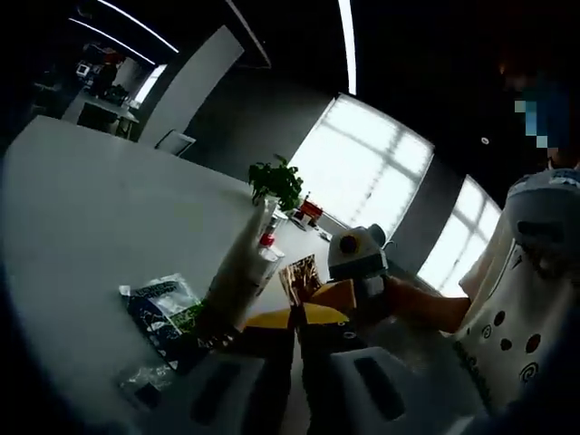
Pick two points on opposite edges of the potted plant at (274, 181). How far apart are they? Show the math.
True size ≈ 33.6 cm
Opposite edges: (248, 177), (301, 186)
Size in the image = √((301 − 248)² + (186 − 177)²) = 54 px
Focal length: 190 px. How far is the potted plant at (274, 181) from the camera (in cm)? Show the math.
Distance from the camera = focal length × true size ÷ size in the image = 190 × 33.6 ÷ 54 = 118.2 cm
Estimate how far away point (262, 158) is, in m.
2.776
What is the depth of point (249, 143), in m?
2.813
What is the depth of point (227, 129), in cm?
288.7
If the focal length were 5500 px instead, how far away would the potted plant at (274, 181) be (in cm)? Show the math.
Distance from the camera = focal length × true size ÷ size in the image = 5500 × 33.6 ÷ 54 = 3422.2 cm
